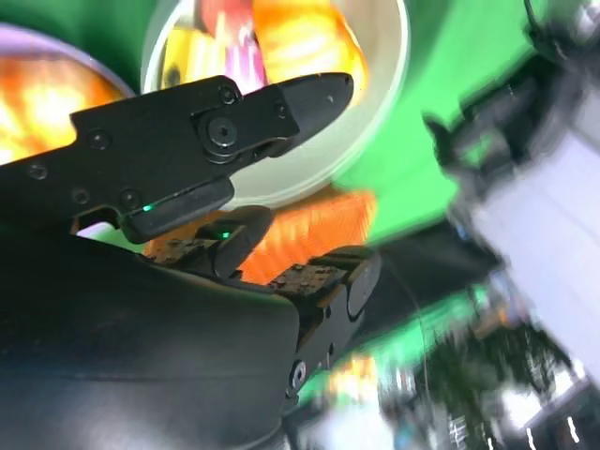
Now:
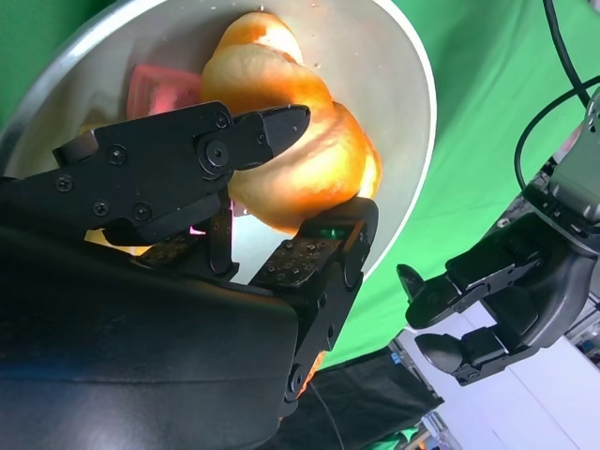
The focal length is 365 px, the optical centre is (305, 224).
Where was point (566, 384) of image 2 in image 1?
out of view
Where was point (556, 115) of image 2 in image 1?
out of view
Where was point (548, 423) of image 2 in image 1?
out of view
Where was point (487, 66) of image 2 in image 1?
out of view
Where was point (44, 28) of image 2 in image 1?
out of view
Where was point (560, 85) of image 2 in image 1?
out of view
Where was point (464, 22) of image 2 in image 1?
out of view
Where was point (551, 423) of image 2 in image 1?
out of view
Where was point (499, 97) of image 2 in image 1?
out of view
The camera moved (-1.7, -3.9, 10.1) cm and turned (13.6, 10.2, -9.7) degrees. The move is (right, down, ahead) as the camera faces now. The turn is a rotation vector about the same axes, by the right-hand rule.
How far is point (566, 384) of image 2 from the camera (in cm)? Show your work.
In image 1: out of view, so can't triangulate
Depth by eye: about 203.4 cm
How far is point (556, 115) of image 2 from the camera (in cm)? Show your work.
In image 1: out of view, so can't triangulate
Depth by eye: about 43.0 cm
